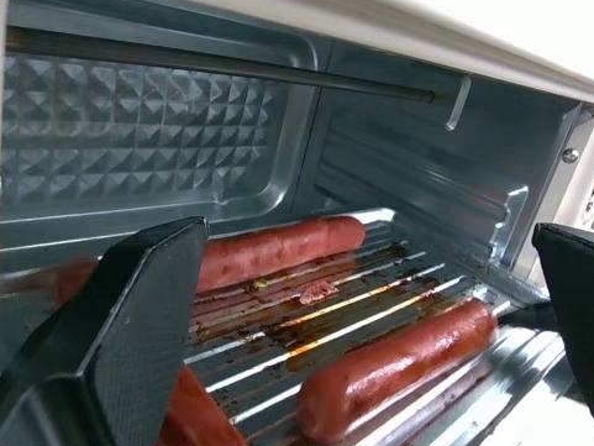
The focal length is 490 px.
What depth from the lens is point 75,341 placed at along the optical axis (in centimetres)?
6.5

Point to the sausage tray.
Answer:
[348, 340]

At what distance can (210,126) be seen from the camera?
0.333m

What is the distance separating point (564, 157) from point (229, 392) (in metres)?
0.225

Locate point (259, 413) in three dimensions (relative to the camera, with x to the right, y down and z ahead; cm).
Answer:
(-1.5, 7.7, 20.2)

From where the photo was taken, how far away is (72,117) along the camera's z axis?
26.8cm

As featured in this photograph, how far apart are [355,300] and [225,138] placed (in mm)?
149

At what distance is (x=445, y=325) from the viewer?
228 mm

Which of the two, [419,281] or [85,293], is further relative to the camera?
[419,281]

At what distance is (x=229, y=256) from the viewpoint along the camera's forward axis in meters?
0.260

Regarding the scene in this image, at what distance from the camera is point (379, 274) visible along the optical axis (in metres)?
0.315

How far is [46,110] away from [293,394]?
0.619 ft

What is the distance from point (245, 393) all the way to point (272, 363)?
2.3 centimetres

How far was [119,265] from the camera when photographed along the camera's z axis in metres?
0.077

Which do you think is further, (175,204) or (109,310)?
(175,204)

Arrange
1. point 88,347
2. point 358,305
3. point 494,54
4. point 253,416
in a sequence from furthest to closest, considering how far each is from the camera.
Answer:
point 358,305 → point 253,416 → point 494,54 → point 88,347

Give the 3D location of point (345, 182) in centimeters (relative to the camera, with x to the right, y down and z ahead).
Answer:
(4.1, -3.4, 40.9)

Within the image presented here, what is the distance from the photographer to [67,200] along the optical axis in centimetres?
28.6
